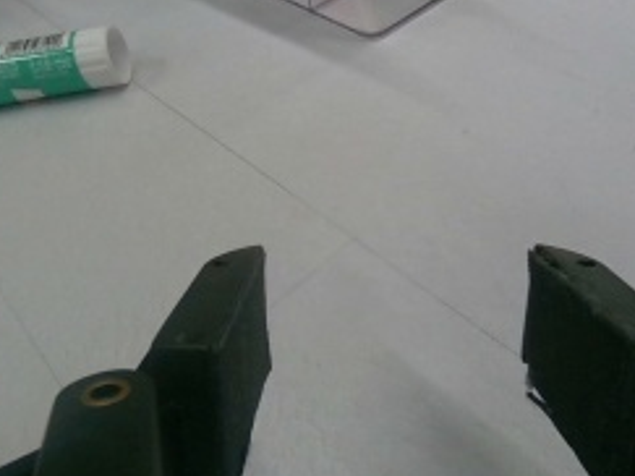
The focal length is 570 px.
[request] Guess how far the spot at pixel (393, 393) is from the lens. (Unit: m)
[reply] ~0.144 m.
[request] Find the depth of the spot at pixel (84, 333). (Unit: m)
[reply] ~0.175 m.
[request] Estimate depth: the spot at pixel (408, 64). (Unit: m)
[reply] ~0.235 m.
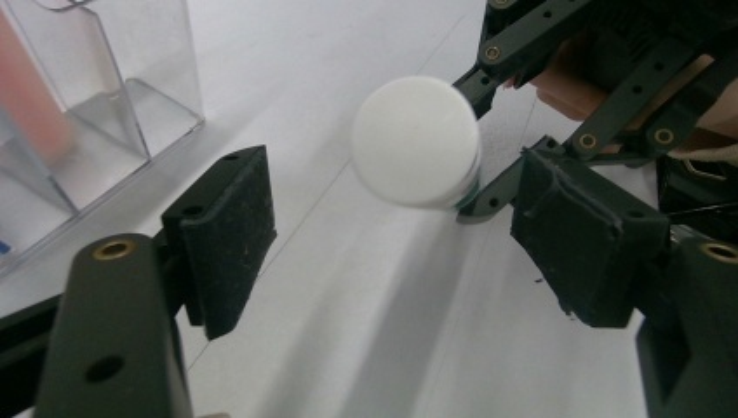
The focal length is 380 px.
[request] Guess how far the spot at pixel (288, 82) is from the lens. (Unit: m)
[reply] ~0.256 m.
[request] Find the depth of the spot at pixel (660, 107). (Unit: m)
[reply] ~0.125 m.
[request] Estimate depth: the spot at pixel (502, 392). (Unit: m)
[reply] ~0.169 m.
